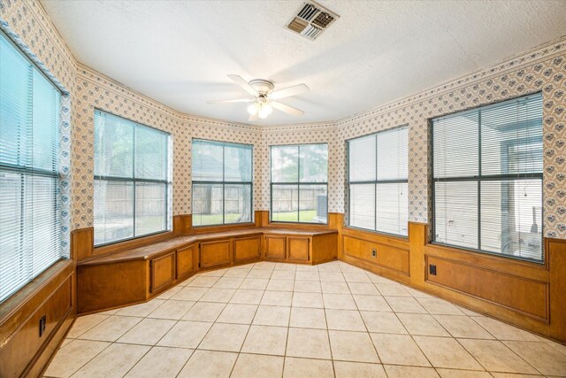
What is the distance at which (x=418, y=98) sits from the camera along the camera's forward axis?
146 inches

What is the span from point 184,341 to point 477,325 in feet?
10.8

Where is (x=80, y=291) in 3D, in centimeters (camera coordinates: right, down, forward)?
(-247, 126, 285)

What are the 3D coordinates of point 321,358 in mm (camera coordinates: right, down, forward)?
(358, 1572, 2166)

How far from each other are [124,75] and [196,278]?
332 cm

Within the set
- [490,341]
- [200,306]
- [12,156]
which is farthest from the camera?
[200,306]

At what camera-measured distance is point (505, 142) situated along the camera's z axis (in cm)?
287

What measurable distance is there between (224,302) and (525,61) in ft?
15.5

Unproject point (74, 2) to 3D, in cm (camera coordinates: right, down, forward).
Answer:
(-176, -158, 197)

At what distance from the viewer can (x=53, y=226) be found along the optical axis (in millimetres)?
2506

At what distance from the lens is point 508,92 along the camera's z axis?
110 inches

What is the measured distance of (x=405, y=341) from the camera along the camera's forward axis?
94.9 inches

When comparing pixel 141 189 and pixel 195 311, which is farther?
pixel 141 189

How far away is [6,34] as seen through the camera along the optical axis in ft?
5.77

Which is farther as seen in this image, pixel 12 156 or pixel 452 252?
pixel 452 252

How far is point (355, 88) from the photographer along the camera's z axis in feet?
11.8

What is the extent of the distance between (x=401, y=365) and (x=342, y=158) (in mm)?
3734

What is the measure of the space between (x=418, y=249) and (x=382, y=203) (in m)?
1.01

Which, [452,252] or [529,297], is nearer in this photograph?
[529,297]

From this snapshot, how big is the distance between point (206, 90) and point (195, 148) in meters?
1.60

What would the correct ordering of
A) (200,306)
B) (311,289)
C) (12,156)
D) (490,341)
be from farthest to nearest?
(311,289) > (200,306) > (490,341) > (12,156)

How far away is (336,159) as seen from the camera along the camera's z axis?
520 centimetres

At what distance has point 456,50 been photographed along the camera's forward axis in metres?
2.60
